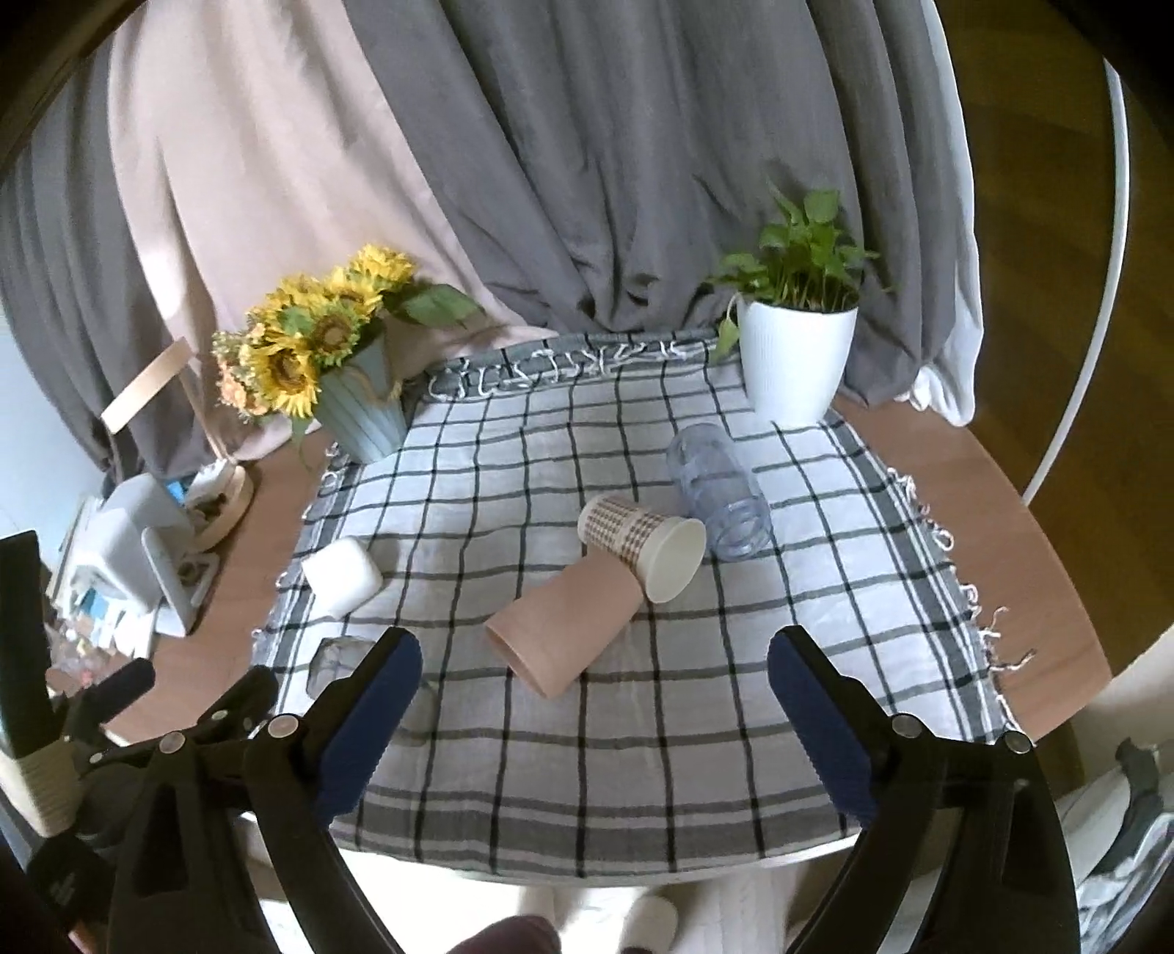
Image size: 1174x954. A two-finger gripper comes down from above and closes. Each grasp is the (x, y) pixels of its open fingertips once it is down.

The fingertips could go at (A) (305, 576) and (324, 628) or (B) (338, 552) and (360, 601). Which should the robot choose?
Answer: B

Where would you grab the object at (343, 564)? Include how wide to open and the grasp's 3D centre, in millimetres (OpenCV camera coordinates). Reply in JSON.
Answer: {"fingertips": [[315, 606], [384, 565]], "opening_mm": 87, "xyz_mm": [-237, 80, 388]}

